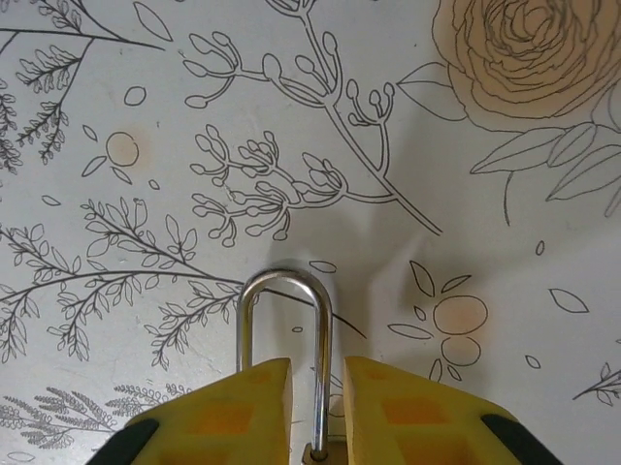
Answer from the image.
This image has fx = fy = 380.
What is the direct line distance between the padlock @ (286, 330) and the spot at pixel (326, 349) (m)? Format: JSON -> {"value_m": 0.012}
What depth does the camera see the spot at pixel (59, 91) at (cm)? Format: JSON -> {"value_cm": 9.4}
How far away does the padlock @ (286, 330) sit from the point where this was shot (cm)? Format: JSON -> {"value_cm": 10.2}
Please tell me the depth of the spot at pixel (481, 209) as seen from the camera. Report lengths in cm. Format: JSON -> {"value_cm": 8.5}
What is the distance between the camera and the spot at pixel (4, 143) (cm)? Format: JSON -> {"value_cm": 10.1}
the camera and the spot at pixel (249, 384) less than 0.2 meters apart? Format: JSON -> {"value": true}
